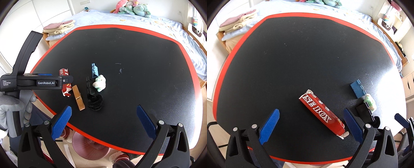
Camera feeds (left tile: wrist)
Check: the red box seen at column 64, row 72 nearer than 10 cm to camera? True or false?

False

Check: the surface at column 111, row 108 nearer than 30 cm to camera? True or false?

True

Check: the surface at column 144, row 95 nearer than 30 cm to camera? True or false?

True

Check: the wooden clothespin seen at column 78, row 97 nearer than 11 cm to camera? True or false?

False

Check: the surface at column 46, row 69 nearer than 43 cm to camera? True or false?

True

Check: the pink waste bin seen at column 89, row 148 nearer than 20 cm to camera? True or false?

False

